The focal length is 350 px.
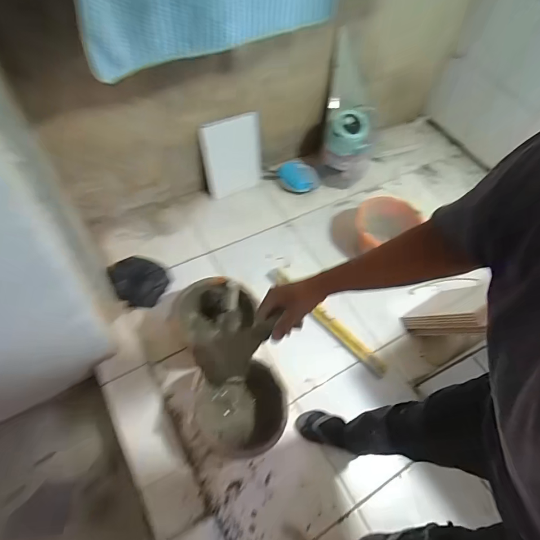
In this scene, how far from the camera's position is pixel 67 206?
53.91 inches

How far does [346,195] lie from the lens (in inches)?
71.47

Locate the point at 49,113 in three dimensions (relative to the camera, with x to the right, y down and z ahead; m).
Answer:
(-0.771, -0.546, 1.217)

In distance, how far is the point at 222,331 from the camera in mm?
1151

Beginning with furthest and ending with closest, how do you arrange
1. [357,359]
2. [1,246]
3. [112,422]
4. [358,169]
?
[358,169] → [357,359] → [112,422] → [1,246]

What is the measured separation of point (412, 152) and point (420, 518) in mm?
1807

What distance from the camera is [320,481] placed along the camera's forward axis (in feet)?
3.60

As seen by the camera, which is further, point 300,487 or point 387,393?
point 387,393

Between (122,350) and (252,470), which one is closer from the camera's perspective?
(252,470)

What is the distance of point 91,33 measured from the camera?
0.69 m

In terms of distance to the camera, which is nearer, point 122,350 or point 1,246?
point 1,246

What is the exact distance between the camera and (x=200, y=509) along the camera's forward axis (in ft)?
3.35

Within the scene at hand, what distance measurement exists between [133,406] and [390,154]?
1.81 m

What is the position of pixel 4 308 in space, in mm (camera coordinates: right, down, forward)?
(-776, 113, 1018)

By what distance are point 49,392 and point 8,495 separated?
293 millimetres

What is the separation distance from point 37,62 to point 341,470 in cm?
154.2

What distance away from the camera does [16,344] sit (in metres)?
1.08

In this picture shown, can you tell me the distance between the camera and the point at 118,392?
3.924ft

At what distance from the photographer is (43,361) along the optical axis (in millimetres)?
1133

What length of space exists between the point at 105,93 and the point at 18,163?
1.728 ft

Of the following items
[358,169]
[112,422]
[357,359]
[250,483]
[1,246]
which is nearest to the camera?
[1,246]

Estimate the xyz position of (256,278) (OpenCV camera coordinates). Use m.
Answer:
(-0.059, 0.036, 1.548)

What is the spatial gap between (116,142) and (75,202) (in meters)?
0.29
